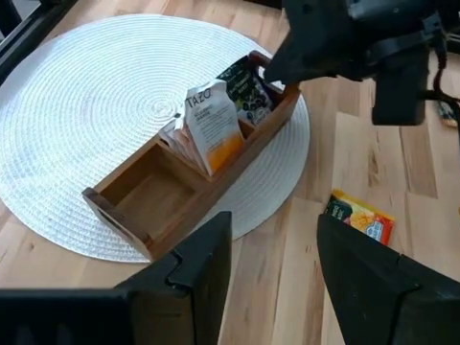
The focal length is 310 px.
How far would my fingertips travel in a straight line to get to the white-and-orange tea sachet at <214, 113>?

From the end effector fingertips to the white-and-orange tea sachet at <214, 113> it is 8.2 in.

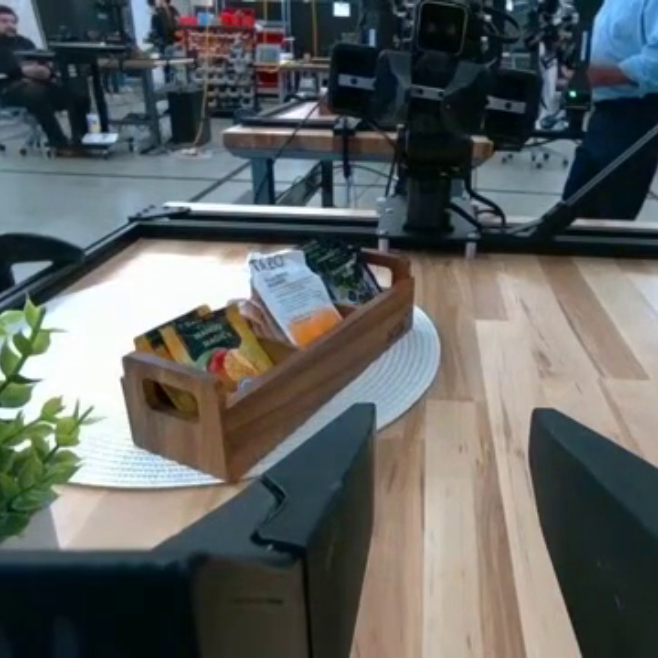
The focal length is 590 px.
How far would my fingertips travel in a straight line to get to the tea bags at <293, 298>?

From the end effector fingertips to the tea bags at <293, 298> it is 12.7 in.

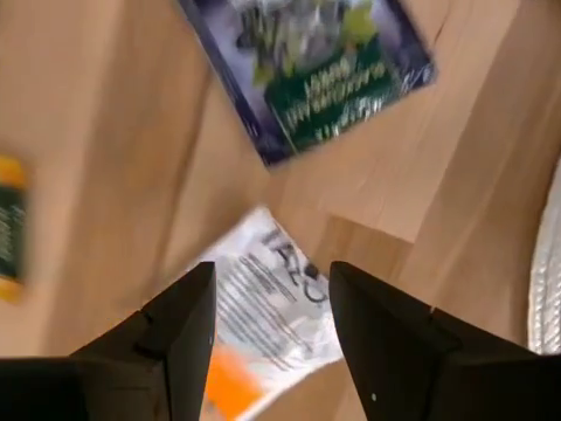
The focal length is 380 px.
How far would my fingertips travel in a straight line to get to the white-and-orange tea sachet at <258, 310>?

From the end effector fingertips to the white-and-orange tea sachet at <258, 310> it is 2.0 in.

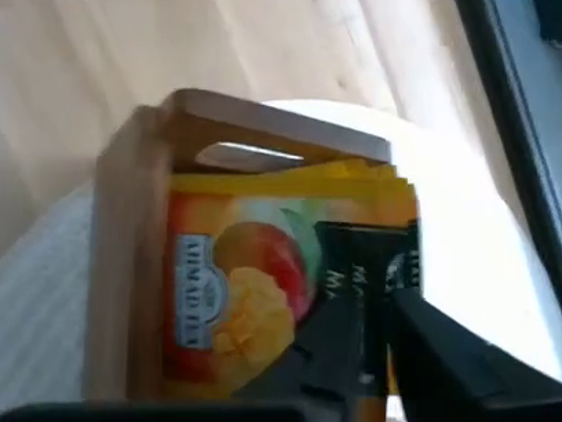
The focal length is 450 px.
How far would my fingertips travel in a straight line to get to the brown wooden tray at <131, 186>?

From the end effector fingertips to the brown wooden tray at <131, 186> it is 2.8 in.

